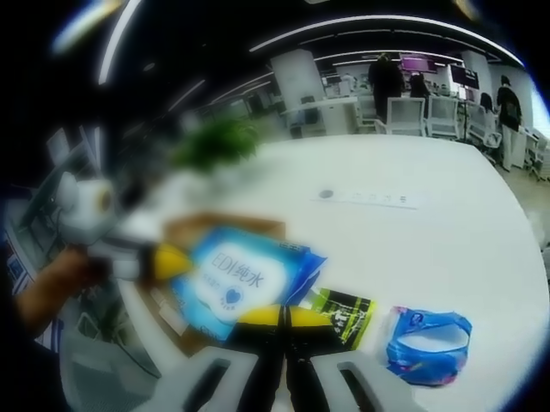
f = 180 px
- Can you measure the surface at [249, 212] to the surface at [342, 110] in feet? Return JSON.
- {"answer_ft": 9.3}
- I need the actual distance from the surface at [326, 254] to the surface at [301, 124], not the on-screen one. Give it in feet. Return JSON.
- {"answer_ft": 15.2}
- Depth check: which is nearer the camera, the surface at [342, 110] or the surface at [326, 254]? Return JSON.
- {"answer": "surface at [326, 254]"}
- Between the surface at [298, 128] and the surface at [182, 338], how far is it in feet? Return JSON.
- {"answer_ft": 13.5}
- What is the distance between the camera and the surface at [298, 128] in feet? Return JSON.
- {"answer_ft": 11.9}
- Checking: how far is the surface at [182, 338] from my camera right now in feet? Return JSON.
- {"answer_ft": 0.6}
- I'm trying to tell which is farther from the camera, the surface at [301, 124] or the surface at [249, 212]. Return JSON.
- {"answer": "surface at [301, 124]"}
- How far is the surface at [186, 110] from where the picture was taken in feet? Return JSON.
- {"answer_ft": 15.5}
